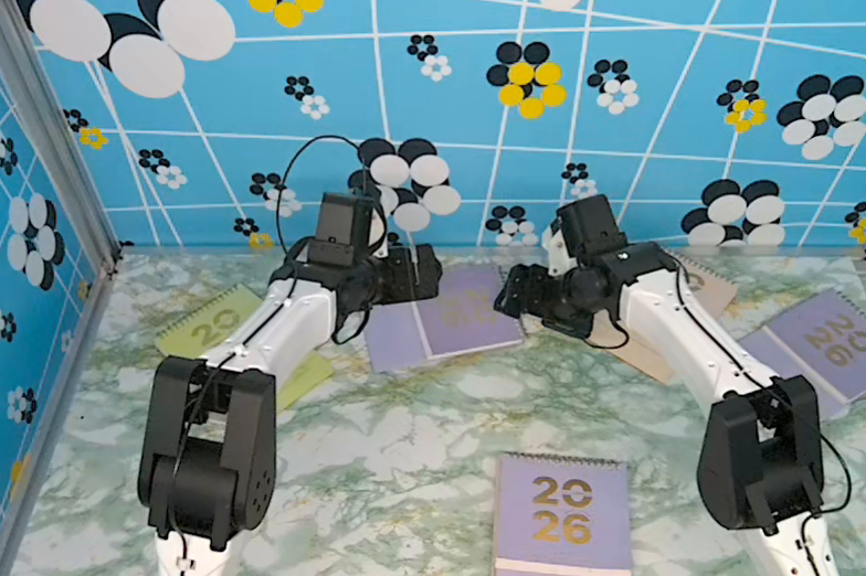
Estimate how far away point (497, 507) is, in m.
0.95
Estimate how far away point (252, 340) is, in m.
0.68
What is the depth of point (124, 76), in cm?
104.0
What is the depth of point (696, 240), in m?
1.26
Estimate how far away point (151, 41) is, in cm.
100.1
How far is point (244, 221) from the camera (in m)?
1.23
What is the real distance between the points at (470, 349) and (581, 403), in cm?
16.8
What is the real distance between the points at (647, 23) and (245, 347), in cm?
64.4
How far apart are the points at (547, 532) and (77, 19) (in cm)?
82.1
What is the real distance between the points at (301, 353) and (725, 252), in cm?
77.6
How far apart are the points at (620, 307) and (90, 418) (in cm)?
68.3
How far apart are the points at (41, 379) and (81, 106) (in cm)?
37.2
